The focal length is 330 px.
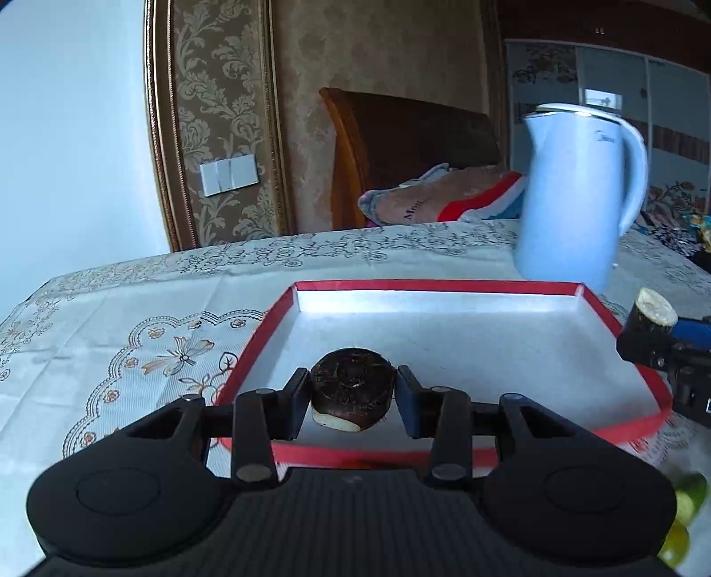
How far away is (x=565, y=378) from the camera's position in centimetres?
22.9

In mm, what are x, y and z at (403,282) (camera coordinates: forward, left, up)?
(330, -51, 13)

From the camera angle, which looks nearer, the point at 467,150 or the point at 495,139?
the point at 467,150

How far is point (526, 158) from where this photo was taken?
305.0 centimetres

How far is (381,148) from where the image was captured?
47.75 inches

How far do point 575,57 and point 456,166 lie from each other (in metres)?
2.398

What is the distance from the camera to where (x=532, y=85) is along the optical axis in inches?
102.52

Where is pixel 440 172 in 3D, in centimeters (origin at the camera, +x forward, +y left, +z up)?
(150.3, -43.1, 59.8)

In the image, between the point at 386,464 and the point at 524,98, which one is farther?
the point at 524,98

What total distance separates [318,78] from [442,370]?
1166mm

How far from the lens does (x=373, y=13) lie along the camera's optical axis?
1103 mm

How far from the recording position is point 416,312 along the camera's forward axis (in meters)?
0.331

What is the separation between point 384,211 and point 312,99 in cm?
49.1

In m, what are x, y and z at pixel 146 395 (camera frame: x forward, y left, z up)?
(0.242, 0.179, -0.087)

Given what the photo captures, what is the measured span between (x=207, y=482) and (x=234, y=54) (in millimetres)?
1028

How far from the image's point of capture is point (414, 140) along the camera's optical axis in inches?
54.95

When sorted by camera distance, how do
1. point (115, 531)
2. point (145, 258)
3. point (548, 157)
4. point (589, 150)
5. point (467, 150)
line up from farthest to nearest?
point (467, 150) > point (145, 258) > point (548, 157) > point (589, 150) > point (115, 531)

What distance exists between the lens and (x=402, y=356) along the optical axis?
0.910 feet

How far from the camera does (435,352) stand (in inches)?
10.92

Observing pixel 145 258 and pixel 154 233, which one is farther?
pixel 154 233

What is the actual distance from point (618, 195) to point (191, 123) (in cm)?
91.2

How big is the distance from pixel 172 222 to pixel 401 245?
599 millimetres

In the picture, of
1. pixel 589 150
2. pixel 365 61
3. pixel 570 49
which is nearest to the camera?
pixel 589 150
